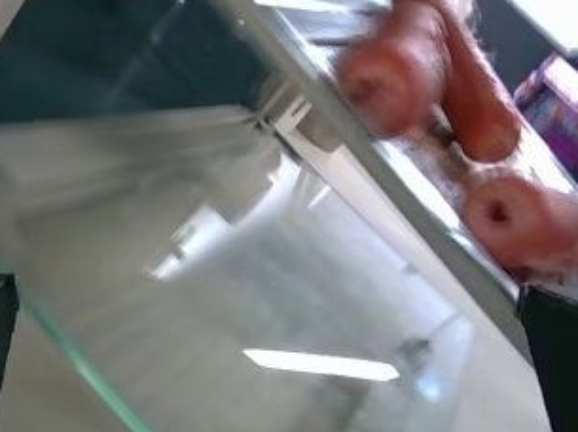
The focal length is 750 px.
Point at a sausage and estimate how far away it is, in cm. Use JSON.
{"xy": [539, 228], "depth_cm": 18.0}
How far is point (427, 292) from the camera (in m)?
0.442
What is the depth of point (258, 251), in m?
0.341
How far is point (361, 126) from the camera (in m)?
0.160
